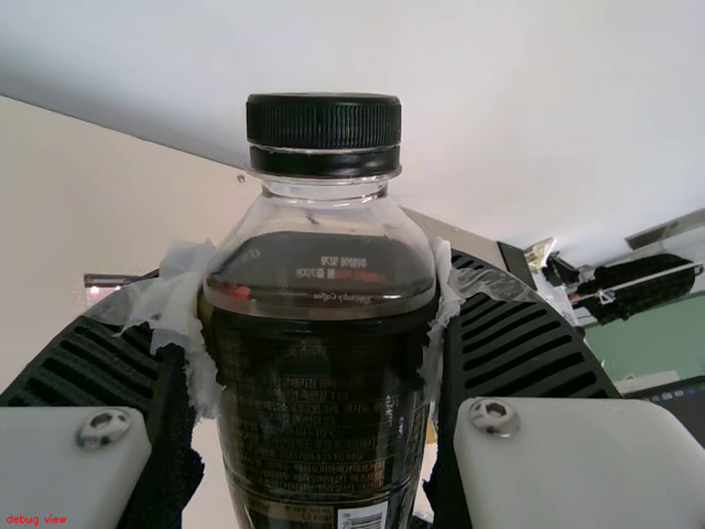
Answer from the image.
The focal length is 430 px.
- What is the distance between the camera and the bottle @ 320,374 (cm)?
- around 9.0cm
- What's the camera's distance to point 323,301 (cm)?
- around 9.0cm
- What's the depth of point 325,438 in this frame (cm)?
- around 9.4cm
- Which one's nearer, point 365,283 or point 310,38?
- point 365,283
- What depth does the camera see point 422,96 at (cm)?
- around 68.6cm
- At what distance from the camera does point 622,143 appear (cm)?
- around 97.0cm
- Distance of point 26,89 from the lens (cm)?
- around 51.2cm
